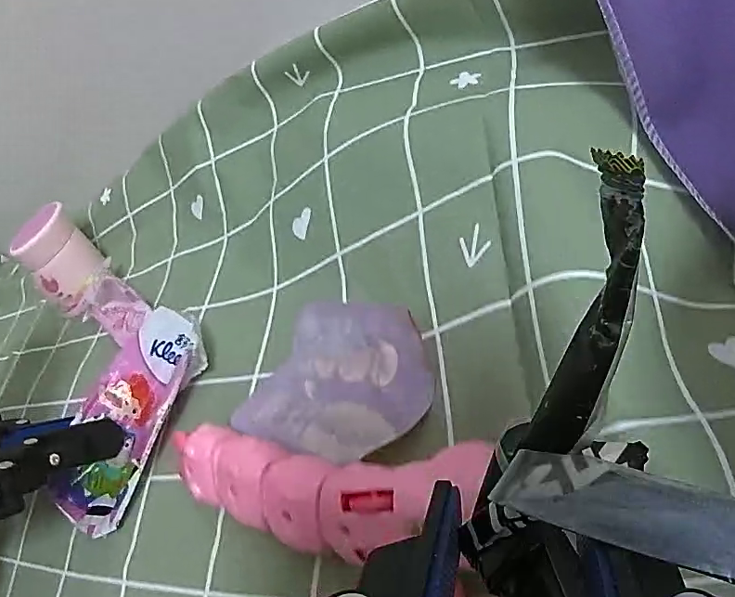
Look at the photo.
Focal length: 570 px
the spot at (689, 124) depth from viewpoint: 7 in
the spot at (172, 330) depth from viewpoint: 11 in
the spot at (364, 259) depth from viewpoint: 9 in
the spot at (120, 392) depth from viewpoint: 10 in
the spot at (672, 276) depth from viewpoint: 7 in
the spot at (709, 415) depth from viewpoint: 5 in
